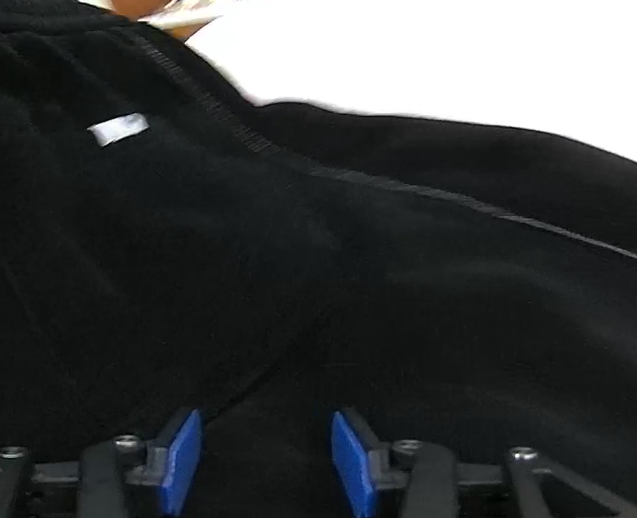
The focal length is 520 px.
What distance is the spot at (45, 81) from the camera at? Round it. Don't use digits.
eighteen centimetres
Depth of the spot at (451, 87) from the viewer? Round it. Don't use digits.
forty-two centimetres
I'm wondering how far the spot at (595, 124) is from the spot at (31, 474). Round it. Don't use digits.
forty centimetres
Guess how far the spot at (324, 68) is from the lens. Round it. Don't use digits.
fifty centimetres
